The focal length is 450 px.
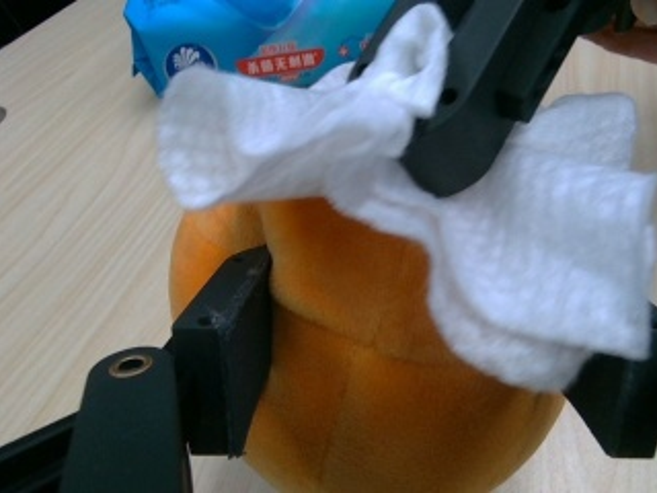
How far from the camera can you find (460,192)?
0.08 meters

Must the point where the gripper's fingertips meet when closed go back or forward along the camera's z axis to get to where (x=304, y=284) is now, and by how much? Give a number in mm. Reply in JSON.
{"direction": "back", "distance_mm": 32}

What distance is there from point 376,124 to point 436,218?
0.02 m

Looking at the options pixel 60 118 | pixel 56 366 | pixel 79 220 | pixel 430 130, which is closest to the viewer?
pixel 430 130

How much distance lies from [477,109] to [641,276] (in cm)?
3.9

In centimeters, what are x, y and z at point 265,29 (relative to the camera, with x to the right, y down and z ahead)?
(-4.1, -14.3, 29.6)

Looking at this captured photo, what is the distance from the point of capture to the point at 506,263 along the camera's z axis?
0.248ft

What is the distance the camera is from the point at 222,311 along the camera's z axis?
0.07 meters

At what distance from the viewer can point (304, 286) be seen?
80 millimetres

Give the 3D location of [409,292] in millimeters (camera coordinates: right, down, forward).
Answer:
(14, 8, 73)

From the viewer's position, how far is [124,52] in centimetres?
41.6

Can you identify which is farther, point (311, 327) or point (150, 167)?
point (150, 167)

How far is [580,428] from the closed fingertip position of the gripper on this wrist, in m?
0.10

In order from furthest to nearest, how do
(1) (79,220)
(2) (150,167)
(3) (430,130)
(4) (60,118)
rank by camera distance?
(4) (60,118) > (2) (150,167) > (1) (79,220) > (3) (430,130)

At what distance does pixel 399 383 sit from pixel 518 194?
0.129 ft

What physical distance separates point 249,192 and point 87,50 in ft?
1.49

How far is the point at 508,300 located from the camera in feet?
0.24

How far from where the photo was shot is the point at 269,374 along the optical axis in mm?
87

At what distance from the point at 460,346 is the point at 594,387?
0.02m

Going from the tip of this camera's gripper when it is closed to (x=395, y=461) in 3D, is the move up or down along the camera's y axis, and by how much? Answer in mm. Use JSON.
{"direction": "down", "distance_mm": 32}

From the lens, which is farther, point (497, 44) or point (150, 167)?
point (150, 167)

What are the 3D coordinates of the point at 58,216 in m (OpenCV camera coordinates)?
(-0.162, -0.018, 0.279)

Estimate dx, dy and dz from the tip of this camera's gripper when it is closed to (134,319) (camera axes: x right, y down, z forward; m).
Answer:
(-0.112, 0.028, 0.109)

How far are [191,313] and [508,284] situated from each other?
5.2cm

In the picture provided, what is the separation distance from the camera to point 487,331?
0.244 ft

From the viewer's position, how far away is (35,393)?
0.20m

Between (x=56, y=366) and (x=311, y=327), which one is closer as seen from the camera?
(x=311, y=327)
